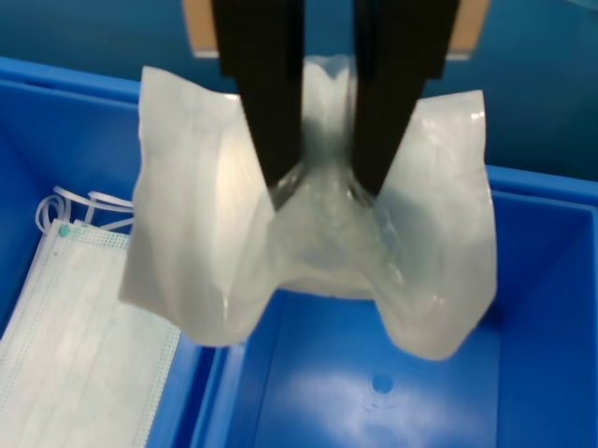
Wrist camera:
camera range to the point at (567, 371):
25 centimetres
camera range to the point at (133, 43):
35 centimetres
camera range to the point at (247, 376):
23 centimetres
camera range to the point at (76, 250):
34 centimetres
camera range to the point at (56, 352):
32 centimetres
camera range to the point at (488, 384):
33 centimetres
